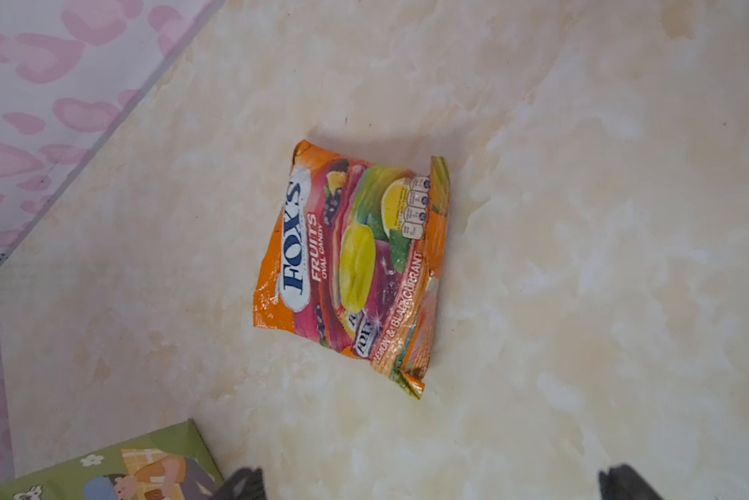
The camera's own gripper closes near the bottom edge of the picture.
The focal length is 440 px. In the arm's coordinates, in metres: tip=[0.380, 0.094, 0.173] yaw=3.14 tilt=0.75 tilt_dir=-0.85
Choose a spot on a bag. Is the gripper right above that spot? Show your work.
Bag: pixel (357, 264)
Spot straight below the gripper: (585, 361)
Gap right in the image ≈ -0.120 m
Gap up in the image ≈ 0.049 m
Image right, in the arm's axes = (cos(yaw), sin(yaw)) = (cos(3.14), sin(3.14)) = (-1.000, 0.002)
Image up, in the arm's axes = (-sin(yaw), cos(yaw)) = (-0.002, -1.000)
Move = gap right * image right + gap up * image up = -0.120 * (-1.000, 0.002) + 0.049 * (-0.002, -1.000) = (0.120, -0.049) m
Target = tip + move = (0.380, 0.094) + (0.120, -0.049) = (0.500, 0.045) m
Length of the move = sqrt(0.120^2 + (-0.049)^2) = 0.130 m
Lined up (within 0.02 m)? 0.130 >= 0.02, so no
